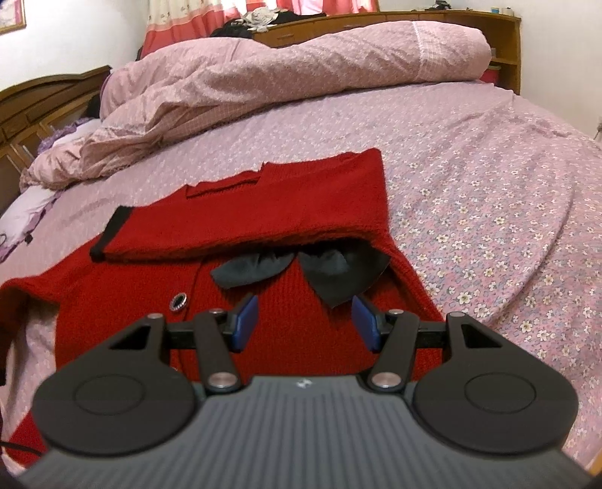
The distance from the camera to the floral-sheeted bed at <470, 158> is 33cm.
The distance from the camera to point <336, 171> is 34cm.
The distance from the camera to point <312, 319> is 21cm.
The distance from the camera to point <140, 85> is 102cm.
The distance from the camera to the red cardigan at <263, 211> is 31cm.
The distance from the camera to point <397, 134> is 43cm.
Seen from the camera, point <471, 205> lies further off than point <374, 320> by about 17cm.
